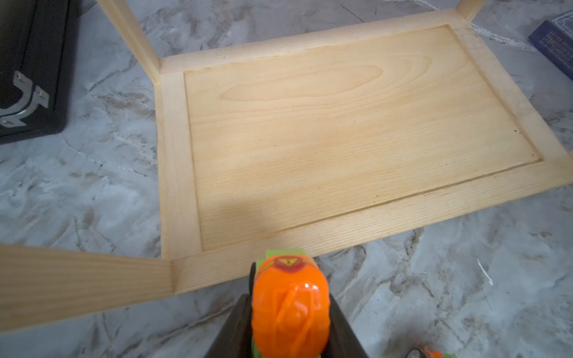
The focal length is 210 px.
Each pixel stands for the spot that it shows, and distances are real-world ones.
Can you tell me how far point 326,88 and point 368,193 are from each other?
0.09m

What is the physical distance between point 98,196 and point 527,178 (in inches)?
12.65

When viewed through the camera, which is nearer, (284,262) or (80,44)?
(284,262)

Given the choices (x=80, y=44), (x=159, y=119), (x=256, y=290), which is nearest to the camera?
(x=256, y=290)

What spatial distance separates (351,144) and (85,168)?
0.711 feet

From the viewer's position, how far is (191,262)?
0.412 feet

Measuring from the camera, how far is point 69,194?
0.16m

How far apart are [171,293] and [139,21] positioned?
0.27 m

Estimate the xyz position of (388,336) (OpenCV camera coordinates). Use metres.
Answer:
(0.066, 0.096, 0.132)

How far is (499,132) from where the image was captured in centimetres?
16.4

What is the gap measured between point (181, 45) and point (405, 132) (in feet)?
0.77

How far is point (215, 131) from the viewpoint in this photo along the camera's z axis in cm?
16.0

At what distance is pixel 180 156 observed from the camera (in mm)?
151

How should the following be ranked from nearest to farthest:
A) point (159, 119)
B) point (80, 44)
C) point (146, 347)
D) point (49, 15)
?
point (146, 347)
point (159, 119)
point (49, 15)
point (80, 44)

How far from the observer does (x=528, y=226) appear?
15.9 centimetres

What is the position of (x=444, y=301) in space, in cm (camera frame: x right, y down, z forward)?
(10.8, 7.9, 13.9)

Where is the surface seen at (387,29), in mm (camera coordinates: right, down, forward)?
(96, -132, 201)

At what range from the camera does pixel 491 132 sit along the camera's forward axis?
6.45 inches

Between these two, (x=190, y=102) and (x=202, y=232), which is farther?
(x=190, y=102)

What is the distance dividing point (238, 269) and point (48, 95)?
21.0 cm

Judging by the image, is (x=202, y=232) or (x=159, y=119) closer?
(x=202, y=232)

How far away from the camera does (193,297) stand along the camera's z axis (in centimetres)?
13.9

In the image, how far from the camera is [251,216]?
137mm
